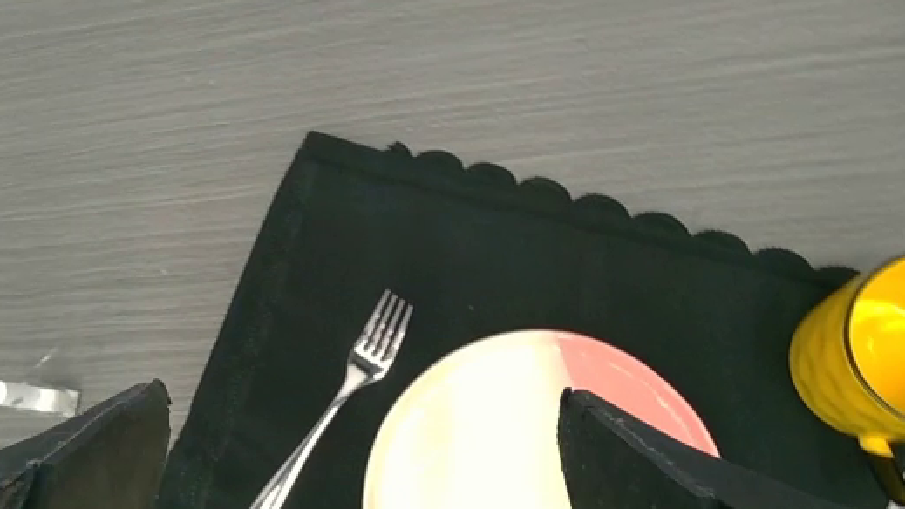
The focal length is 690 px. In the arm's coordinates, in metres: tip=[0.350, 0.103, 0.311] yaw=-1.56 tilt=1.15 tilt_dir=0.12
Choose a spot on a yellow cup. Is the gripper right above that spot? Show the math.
Yellow cup: pixel (877, 311)
Where the gripper would land: (473, 472)
Offset right in the image ≈ 0.215 m
Offset up in the image ≈ 0.078 m
Image right, in the arm's axes = (cos(yaw), sin(yaw)) = (cos(-1.56), sin(-1.56)) = (0.011, -1.000)
Image up, in the arm's axes = (-sin(yaw), cos(yaw)) = (1.000, 0.011)
Move = offset right × image right + offset up × image up = 0.215 × (0.011, -1.000) + 0.078 × (1.000, 0.011) = (0.080, -0.214) m
Target = tip + move = (0.350, 0.103) + (0.080, -0.214) = (0.430, -0.111) m
Distance to move = √(0.080² + (-0.214)²) = 0.228 m
Lined up (within 0.02 m)? 0.228 ≥ 0.02, so no
